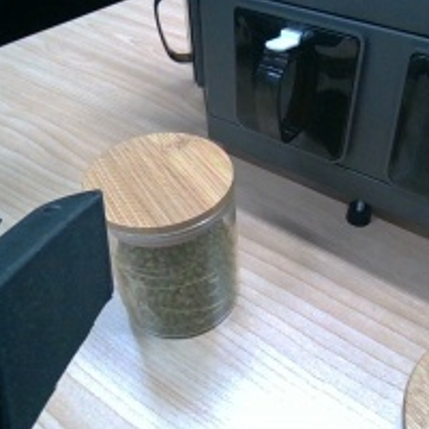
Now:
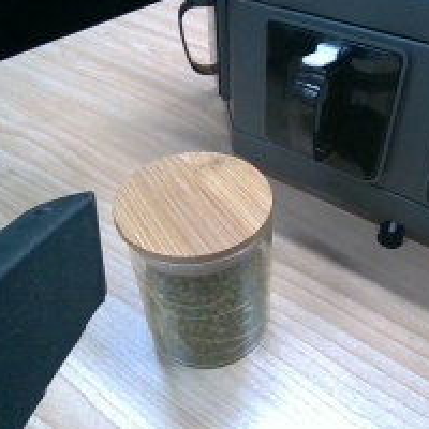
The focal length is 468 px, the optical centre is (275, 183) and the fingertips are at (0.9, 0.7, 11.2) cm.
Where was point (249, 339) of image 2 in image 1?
[217, 311]
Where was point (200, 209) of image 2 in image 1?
[163, 184]
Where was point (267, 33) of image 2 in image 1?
[234, 19]
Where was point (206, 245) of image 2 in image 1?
[168, 217]
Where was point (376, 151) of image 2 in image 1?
[340, 132]
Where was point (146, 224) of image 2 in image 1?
[113, 199]
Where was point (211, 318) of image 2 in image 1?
[178, 289]
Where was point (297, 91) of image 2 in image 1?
[259, 74]
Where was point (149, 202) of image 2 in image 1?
[116, 179]
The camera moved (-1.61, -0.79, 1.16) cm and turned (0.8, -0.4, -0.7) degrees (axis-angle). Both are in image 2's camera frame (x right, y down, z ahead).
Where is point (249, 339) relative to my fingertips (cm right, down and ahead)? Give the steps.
Match in image 1: (217, 311)
Lens distortion: small
Corrected for the turn = (217, 311) rotated by (-0.8, 0.4, 0.7) degrees = (218, 317)
Disparity in x = 218 − 249 = -31 px
Pixels from centre = 218 − 275 = -57 px
Depth = (focal length × move right − pixels from centre × move ahead) ÷ disparity = (468 × (-1.61) − (-57) × 1.16) ÷ (-31) = (-753.48 − (-66.12)) ÷ (-31) = -687.36 ÷ (-31) = 22.2 cm
Right of the camera = (x − centre x) × depth ÷ focal length = (249 − 275) × 22.2 ÷ 468 = -1.2 cm
Down from the camera = (y − centre y) × depth ÷ focal length = (339 − 183) × 22.2 ÷ 468 = 7.4 cm
Offset = (right, down, depth) − fingertips = (-1.2, 7.4, 22.2) − (0.9, 0.7, 11.2) = (-2.1, 6.7, 11.0) cm
Is that point where the fingertips would close? no
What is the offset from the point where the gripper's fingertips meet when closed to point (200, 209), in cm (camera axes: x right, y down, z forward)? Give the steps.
Match in image 1: (163, 184)
Lens distortion: small
Corrected for the turn = (163, 184) rotated by (-0.8, 0.4, 0.7) degrees = (166, 189)
Disparity in x = 166 − 200 = -34 px
Pixels from centre = 166 − 275 = -109 px
Depth = (focal length × move right − pixels from centre × move ahead) ÷ disparity = (468 × (-1.61) − (-109) × 1.16) ÷ (-34) = (-753.48 − (-126.44)) ÷ (-34) = -627.04 ÷ (-34) = 18.4 cm
Right of the camera = (x − centre x) × depth ÷ focal length = (200 − 275) × 18.4 ÷ 468 = -2.9 cm
Down from the camera = (y − centre y) × depth ÷ focal length = (209 − 183) × 18.4 ÷ 468 = 1.0 cm
Offset = (right, down, depth) − fingertips = (-2.9, 1.0, 18.4) − (0.9, 0.7, 11.2) = (-3.8, 0.3, 7.2) cm
Is that point where the fingertips would close? no
